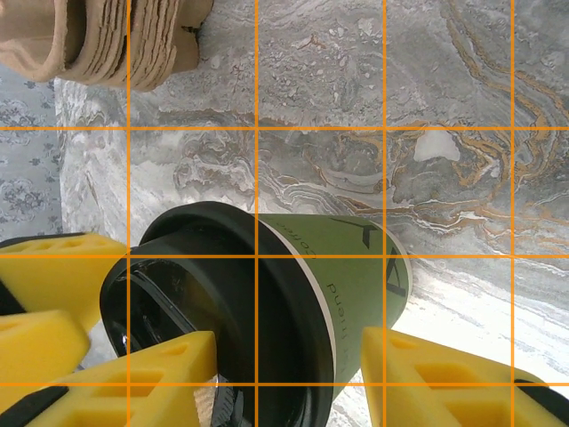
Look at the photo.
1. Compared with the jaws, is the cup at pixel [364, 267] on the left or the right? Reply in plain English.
Right!
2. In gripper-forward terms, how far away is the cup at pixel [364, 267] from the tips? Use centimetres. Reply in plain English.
Close to 3.9cm.
